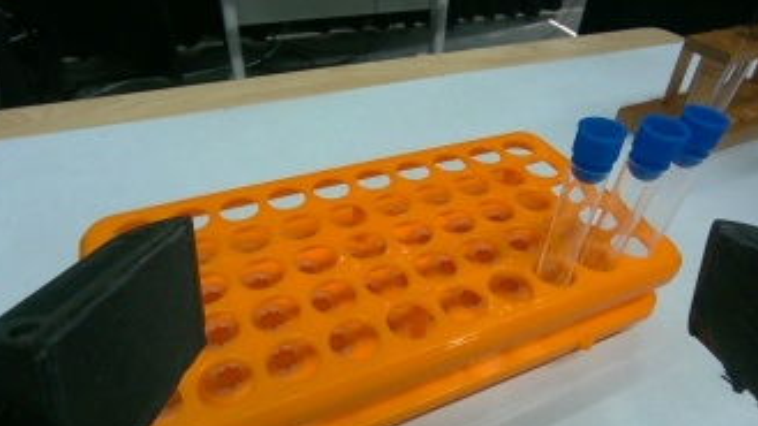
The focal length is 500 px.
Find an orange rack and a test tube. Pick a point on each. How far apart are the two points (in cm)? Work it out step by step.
Orange rack: pixel (383, 309), depth ≈ 18.9 cm
Test tube: pixel (600, 137), depth ≈ 16.7 cm
Gap in the image plane ≈ 9.6 cm
Depth gap = 18.9 - 16.7 = 2.2 cm
Total distance = sqrt(gap in the image plane^2 + depth gap^2) = sqrt(9.6^2 + 2.2^2) = 9.8 cm
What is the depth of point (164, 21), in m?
1.47
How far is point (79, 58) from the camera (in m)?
1.76
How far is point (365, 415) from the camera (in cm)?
18.5
